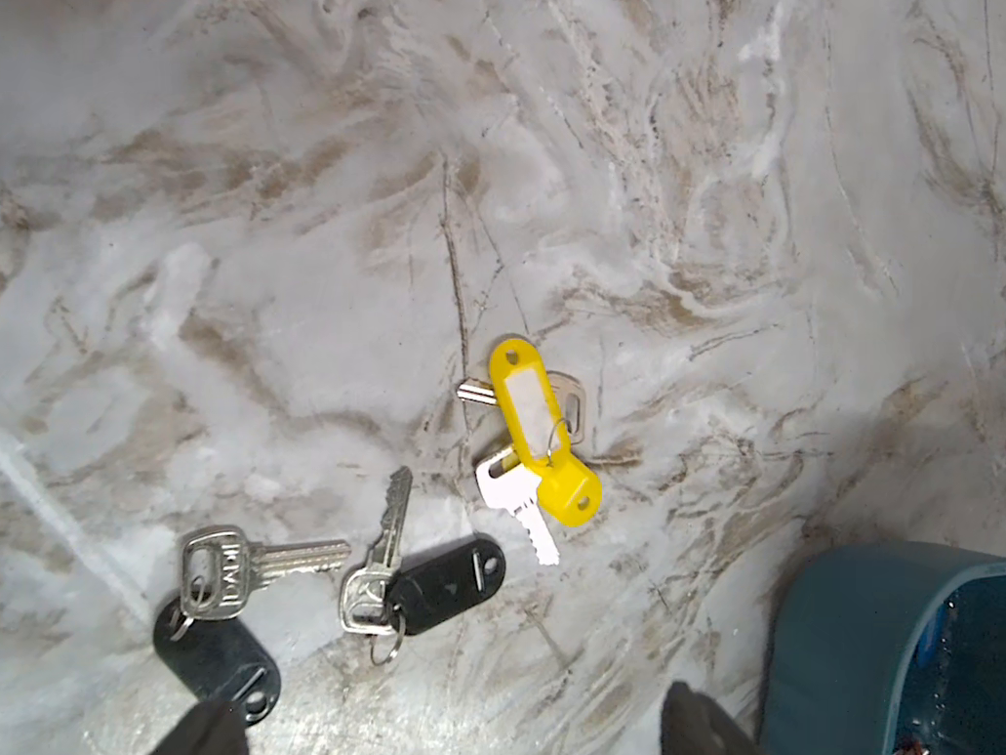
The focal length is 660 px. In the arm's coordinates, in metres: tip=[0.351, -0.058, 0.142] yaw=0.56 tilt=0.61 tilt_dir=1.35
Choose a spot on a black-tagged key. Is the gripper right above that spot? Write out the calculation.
Black-tagged key: pixel (217, 657)
Going straight down, the gripper lands at: (279, 506)
Gap right in the picture ≈ -0.020 m
Gap up in the picture ≈ -0.042 m
Picture right, in the arm's axes = (cos(yaw), sin(yaw)) = (cos(0.56), sin(0.56)) = (0.847, 0.531)
Picture up, in the arm's axes = (-sin(yaw), cos(yaw)) = (-0.531, 0.847)
Move = gap right × picture right + gap up × picture up = -0.020 × (0.847, 0.531) + (-0.042) × (-0.531, 0.847) = (0.005, -0.046) m
Goal = tip + move = (0.351, -0.058) + (0.005, -0.046) = (0.356, -0.104) m
Distance to move = √(0.005² + (-0.046)²) = 0.046 m
Lined up (within 0.02 m)? 0.046 ≥ 0.02, so no
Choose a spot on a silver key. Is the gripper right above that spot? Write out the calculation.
Silver key: pixel (229, 564)
Going straight down, the gripper lands at: (279, 506)
Gap right in the picture ≈ -0.016 m
Gap up in the picture ≈ -0.015 m
Picture right, in the arm's axes = (cos(yaw), sin(yaw)) = (cos(0.56), sin(0.56)) = (0.847, 0.531)
Picture up, in the arm's axes = (-sin(yaw), cos(yaw)) = (-0.531, 0.847)
Move = gap right × picture right + gap up × picture up = -0.016 × (0.847, 0.531) + (-0.015) × (-0.531, 0.847) = (-0.006, -0.021) m
Goal = tip + move = (0.351, -0.058) + (-0.006, -0.021) = (0.345, -0.079) m
Distance to move = √((-0.006)² + (-0.021)²) = 0.022 m
Lined up (within 0.02 m)? 0.022 ≥ 0.02, so no
